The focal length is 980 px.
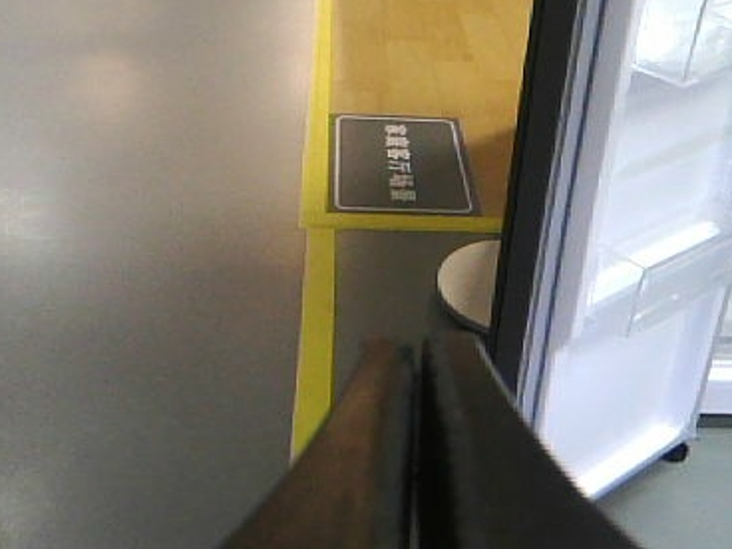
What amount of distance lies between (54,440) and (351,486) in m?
1.41

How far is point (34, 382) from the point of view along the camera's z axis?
1516 millimetres

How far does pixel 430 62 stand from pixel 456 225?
2.549 feet

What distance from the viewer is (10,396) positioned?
1.49 metres

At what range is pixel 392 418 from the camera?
0.325 ft

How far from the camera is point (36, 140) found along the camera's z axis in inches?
84.42

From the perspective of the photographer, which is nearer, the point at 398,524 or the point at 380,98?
the point at 398,524

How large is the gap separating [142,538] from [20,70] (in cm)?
153.6

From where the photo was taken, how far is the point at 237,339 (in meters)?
1.61

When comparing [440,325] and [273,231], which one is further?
[273,231]

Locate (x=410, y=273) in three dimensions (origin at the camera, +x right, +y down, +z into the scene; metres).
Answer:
(0.083, -0.001, 1.836)

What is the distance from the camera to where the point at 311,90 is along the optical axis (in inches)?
97.52

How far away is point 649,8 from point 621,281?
0.29 metres

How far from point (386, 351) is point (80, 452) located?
1362 millimetres

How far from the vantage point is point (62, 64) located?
2470 mm

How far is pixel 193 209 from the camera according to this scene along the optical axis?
6.337 ft

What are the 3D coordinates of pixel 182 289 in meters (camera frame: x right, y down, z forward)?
(-0.315, 0.024, 1.716)

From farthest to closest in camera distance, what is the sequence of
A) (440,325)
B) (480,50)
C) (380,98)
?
(480,50) > (380,98) > (440,325)

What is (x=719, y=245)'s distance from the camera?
41.26 inches

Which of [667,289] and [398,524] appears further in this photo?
[667,289]

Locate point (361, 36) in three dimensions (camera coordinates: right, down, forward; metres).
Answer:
(-0.017, -0.697, 2.839)

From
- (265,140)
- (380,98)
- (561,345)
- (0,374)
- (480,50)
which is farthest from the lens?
(480,50)

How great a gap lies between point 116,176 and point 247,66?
66.2 centimetres
